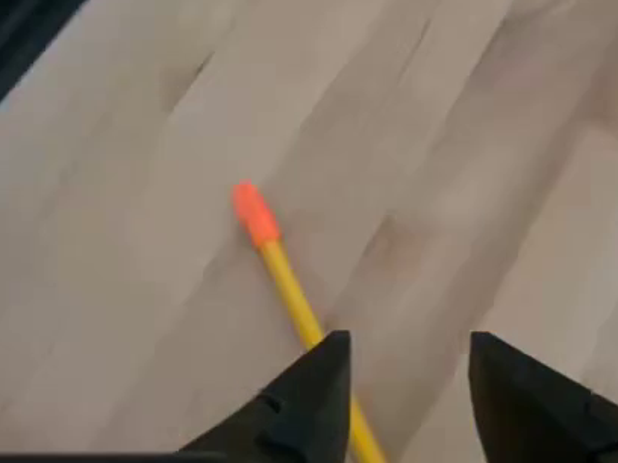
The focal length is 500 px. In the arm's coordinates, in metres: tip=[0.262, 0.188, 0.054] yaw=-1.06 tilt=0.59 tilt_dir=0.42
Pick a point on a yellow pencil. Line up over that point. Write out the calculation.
Yellow pencil: pixel (253, 211)
Spot straight below the gripper: (388, 362)
Error right in the picture ≈ -0.050 m
Error up in the picture ≈ 0.054 m
Picture right, in the arm's axes = (cos(yaw), sin(yaw)) = (cos(-1.06), sin(-1.06)) = (0.489, -0.872)
Picture up, in the arm's axes = (-sin(yaw), cos(yaw)) = (0.872, 0.489)
Move = error right · picture right + error up · picture up = -0.050 · (0.489, -0.872) + 0.054 · (0.872, 0.489) = (0.023, 0.070) m
Goal = tip + move = (0.262, 0.188) + (0.023, 0.070) = (0.285, 0.258) m
Length of the move = √(0.023² + 0.070²) = 0.074 m
Lined up before the move (within 0.02 m)? 0.074 ≥ 0.02, so no
